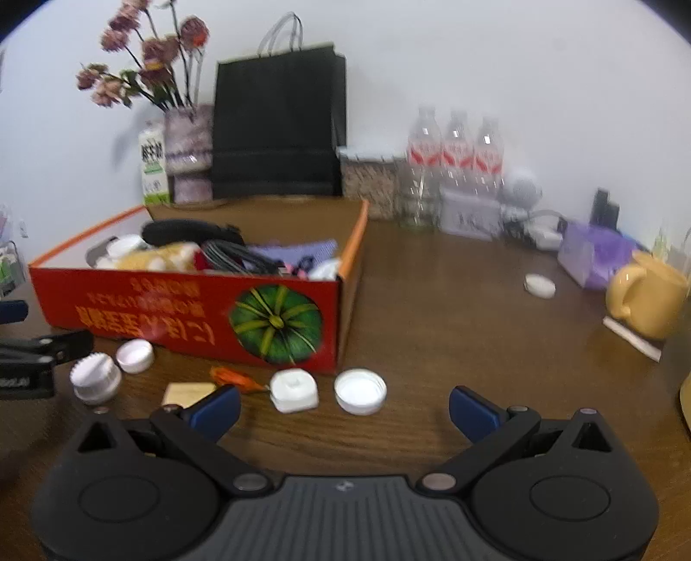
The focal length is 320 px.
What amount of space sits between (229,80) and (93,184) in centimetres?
68.6

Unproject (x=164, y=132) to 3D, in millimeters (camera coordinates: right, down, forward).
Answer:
(-402, -397, 546)

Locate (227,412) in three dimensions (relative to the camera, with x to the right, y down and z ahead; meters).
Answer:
(-0.046, 0.039, 0.114)

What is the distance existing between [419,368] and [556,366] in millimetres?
122

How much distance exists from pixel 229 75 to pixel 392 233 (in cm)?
45.7

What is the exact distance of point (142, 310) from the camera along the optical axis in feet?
0.667

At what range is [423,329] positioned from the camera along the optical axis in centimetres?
26.6

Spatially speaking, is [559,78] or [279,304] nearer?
[279,304]

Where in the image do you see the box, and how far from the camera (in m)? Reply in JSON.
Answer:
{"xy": [190, 310], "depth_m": 0.197}

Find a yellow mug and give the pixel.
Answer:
[648,297]

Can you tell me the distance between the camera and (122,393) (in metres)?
0.183

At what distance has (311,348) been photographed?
0.658 feet

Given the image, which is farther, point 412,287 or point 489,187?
point 489,187

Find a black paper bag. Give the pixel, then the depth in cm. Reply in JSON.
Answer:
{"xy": [277, 125], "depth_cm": 51.2}

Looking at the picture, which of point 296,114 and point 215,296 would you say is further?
point 296,114

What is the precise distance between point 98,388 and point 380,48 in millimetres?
711

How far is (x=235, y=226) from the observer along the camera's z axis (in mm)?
367

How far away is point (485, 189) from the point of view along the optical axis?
1.788 feet

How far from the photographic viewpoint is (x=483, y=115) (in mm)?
512

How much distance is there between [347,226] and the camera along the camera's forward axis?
390 millimetres
